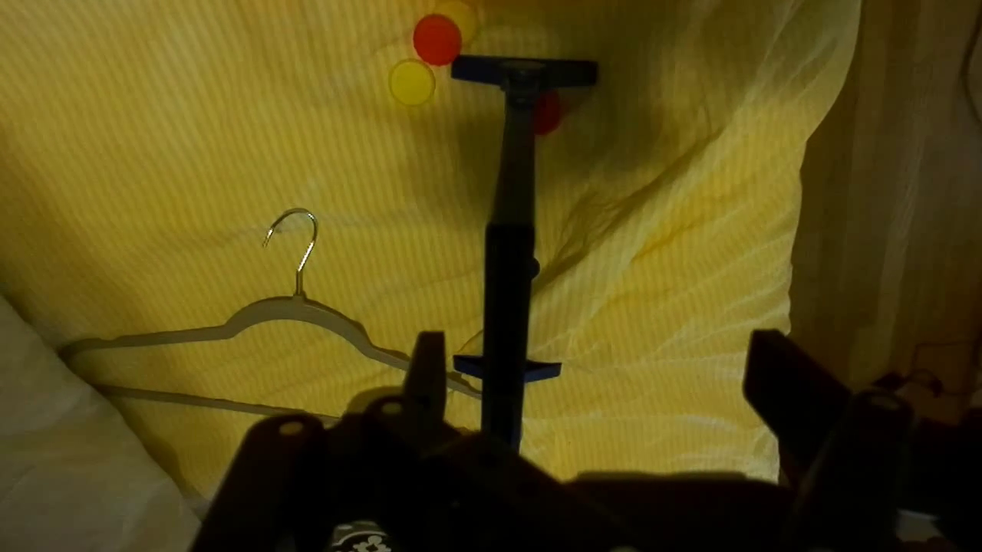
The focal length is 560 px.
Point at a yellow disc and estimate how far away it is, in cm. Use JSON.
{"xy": [410, 77], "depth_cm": 38.7}
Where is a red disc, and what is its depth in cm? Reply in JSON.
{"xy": [438, 33], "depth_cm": 37.3}
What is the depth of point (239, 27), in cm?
36.4
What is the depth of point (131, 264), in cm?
45.0
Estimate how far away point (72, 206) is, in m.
0.421
